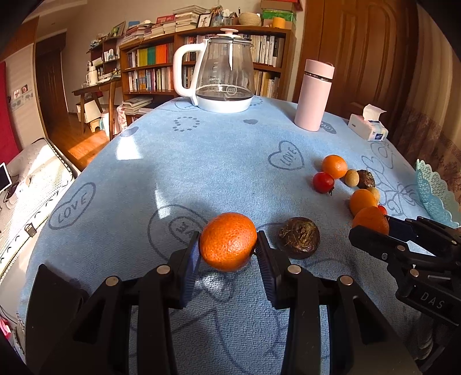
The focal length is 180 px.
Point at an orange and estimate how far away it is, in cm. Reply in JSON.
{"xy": [228, 238], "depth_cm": 9.9}
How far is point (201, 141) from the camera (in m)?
0.268
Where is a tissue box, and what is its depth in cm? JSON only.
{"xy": [370, 130], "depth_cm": 35.9}
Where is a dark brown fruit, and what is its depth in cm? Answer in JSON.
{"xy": [298, 237], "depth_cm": 13.9}
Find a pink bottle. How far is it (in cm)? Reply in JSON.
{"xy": [317, 78], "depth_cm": 27.7}
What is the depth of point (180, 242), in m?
0.148
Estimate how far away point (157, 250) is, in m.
0.137
